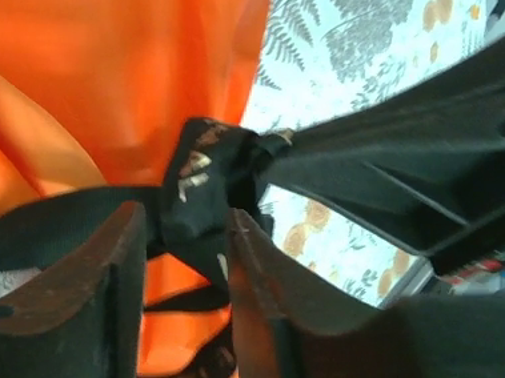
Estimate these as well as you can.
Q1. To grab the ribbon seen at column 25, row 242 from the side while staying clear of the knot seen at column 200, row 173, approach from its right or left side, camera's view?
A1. Left

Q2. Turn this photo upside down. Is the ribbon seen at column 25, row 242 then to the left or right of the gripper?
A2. Right

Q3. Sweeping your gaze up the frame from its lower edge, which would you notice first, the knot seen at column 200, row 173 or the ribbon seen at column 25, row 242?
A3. The ribbon

